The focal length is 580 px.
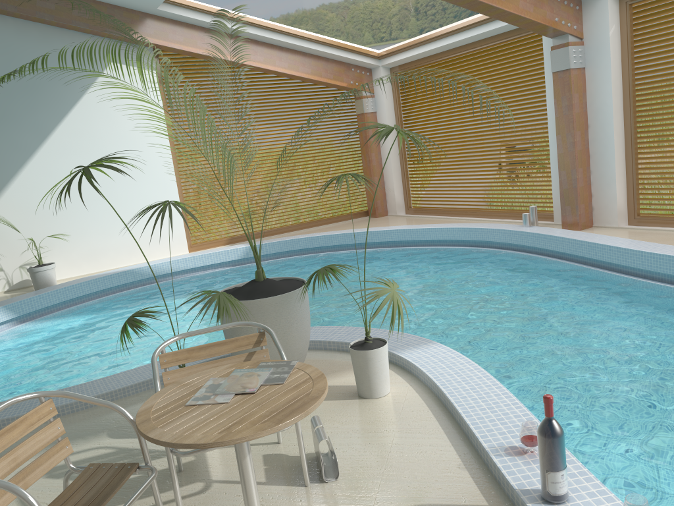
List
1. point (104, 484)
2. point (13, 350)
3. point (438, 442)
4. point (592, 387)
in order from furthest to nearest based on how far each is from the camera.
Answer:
point (13, 350) > point (592, 387) > point (438, 442) > point (104, 484)

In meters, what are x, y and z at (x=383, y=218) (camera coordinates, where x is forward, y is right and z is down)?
(12.22, 0.97, -0.72)

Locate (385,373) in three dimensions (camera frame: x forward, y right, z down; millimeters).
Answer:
(3658, 303, 757)

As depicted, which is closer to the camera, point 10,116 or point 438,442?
point 438,442

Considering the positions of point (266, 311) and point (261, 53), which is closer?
point (266, 311)

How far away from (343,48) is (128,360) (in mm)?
7597

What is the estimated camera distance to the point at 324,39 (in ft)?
35.8

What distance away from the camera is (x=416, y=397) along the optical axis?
3597 millimetres

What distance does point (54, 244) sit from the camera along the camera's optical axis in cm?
959

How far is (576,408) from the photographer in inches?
147

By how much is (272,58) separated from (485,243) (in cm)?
525

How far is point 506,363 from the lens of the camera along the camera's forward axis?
4585 millimetres

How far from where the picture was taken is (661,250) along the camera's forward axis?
6.11m

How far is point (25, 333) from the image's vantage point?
24.8 ft

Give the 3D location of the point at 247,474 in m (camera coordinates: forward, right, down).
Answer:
(2.19, -0.33, 0.83)

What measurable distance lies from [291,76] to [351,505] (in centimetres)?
978

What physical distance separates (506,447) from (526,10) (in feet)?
20.2

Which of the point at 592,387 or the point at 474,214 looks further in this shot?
the point at 474,214

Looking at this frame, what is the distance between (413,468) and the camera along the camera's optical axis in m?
2.83

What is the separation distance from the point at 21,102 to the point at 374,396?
8.25 m

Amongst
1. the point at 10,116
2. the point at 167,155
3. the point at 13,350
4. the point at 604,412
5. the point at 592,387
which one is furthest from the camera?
the point at 167,155

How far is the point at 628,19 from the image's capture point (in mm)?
7510

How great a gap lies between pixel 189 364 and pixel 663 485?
321 cm
